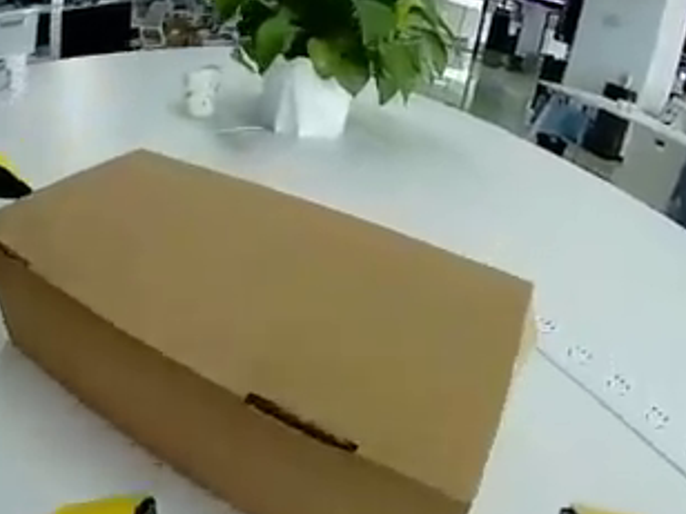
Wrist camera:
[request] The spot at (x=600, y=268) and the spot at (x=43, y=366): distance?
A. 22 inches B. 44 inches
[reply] A
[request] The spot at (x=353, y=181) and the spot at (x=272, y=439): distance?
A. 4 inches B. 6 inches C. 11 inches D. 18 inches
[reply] D
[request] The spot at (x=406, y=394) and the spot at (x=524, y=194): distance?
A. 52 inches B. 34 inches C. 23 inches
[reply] C
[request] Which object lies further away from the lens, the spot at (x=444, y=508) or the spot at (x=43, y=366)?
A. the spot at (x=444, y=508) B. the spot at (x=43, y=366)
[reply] B
